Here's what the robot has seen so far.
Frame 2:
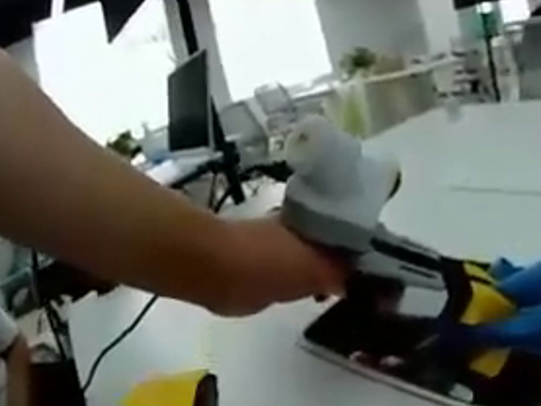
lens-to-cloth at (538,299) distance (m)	0.25
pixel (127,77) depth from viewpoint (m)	4.29
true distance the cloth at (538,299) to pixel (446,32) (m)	5.96
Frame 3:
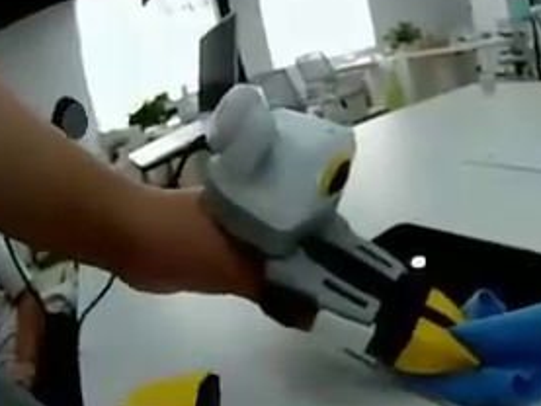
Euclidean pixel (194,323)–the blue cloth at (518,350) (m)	0.31
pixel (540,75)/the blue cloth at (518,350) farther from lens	pixel (540,75)
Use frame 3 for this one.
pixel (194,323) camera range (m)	0.40
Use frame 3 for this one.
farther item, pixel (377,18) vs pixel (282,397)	pixel (377,18)
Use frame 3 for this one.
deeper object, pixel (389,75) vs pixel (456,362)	pixel (389,75)
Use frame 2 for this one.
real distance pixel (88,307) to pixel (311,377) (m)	0.52
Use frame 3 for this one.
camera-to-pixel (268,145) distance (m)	0.21
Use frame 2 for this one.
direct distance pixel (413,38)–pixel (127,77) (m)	4.40
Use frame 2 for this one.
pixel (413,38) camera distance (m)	5.97
